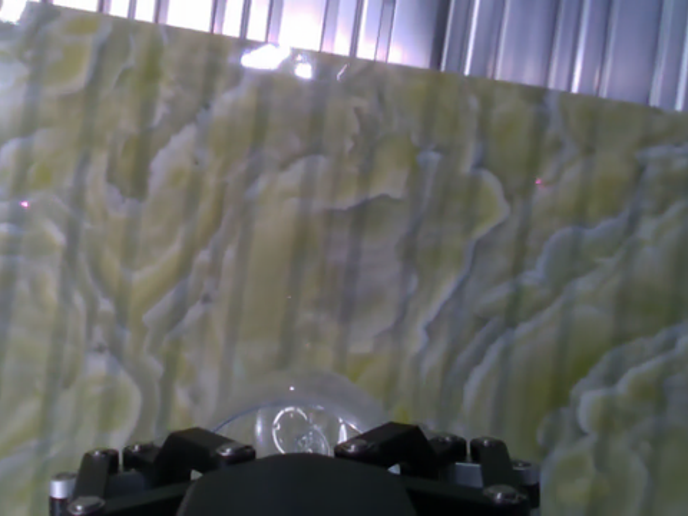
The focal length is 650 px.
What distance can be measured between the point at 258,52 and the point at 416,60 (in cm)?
11.3

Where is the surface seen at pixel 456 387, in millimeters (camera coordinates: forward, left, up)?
(475, -81, -94)

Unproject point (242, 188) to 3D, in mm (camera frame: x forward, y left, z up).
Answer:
(457, 72, 50)

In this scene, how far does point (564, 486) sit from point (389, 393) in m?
0.145

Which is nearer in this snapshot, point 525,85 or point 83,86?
point 83,86

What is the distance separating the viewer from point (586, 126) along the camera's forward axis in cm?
48.2

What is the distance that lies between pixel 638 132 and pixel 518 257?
0.126m

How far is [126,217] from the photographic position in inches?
17.67

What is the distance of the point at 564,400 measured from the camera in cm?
48.4

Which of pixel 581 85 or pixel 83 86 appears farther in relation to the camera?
pixel 581 85

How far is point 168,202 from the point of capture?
0.452m

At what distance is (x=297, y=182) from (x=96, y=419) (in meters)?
0.219

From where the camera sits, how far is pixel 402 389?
18.55 inches

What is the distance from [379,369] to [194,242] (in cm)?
16.0

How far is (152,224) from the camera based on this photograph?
451 mm

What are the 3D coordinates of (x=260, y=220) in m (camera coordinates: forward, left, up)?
(0.459, 0.060, 0.027)

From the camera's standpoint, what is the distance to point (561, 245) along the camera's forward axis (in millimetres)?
481

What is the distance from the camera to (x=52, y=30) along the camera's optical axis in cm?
44.1

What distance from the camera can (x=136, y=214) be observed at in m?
0.449

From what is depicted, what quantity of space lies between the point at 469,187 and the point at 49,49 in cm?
31.2

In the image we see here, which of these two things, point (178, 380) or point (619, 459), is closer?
point (178, 380)
